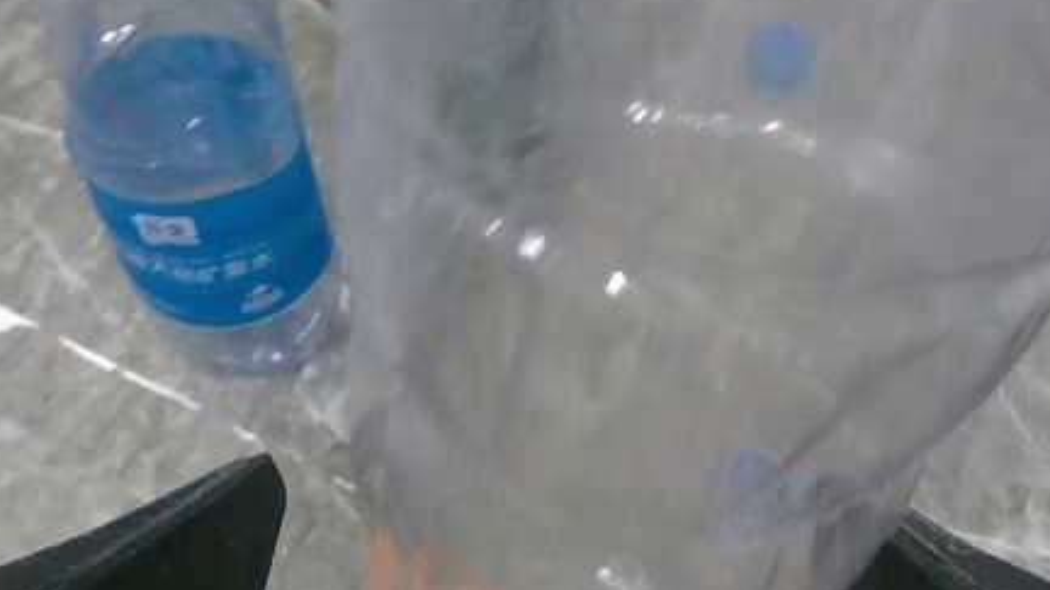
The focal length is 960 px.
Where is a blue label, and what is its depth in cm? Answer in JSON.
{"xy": [229, 261], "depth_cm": 27.5}
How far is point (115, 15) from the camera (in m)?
0.21
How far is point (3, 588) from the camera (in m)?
0.09
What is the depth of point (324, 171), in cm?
39.5
